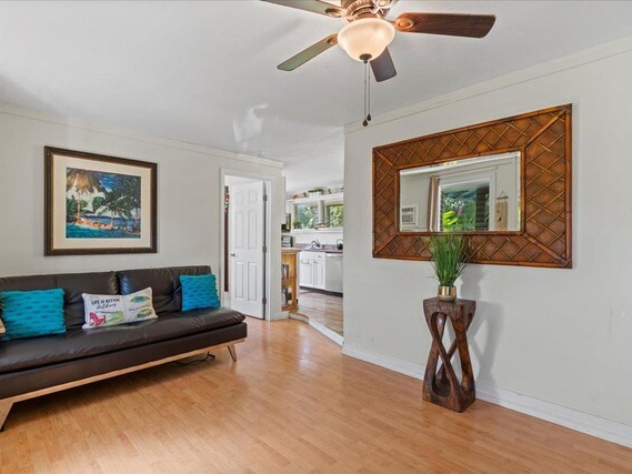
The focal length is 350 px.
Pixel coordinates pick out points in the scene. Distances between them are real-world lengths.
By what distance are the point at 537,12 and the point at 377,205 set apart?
1.84 meters

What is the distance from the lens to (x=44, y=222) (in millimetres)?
3053

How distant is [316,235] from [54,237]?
5530 millimetres

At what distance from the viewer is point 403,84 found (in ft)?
8.85

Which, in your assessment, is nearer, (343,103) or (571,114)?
(571,114)

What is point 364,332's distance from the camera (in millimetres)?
3470

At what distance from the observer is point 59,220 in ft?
10.3

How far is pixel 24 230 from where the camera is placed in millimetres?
2957

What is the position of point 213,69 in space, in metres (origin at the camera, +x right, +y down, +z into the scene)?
(-0.70, -1.15, 2.35)

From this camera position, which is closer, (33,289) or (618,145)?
(618,145)

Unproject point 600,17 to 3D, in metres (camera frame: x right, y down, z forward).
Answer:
(1.51, -1.18, 1.91)

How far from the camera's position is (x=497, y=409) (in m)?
2.53

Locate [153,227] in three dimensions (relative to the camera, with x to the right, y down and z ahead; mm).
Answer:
(-1793, -112, 3775)

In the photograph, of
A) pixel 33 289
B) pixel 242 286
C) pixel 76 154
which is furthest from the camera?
pixel 242 286

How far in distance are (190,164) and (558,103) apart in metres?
3.56

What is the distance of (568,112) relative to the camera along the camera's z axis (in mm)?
2312

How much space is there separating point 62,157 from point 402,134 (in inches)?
124

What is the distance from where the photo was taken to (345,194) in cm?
368

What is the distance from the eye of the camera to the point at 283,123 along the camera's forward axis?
3490 mm

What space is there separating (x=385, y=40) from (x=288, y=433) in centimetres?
221

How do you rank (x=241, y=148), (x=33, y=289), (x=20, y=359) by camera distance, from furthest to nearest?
(x=241, y=148)
(x=33, y=289)
(x=20, y=359)

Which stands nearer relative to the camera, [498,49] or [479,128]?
[498,49]

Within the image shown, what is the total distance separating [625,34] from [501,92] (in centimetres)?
69
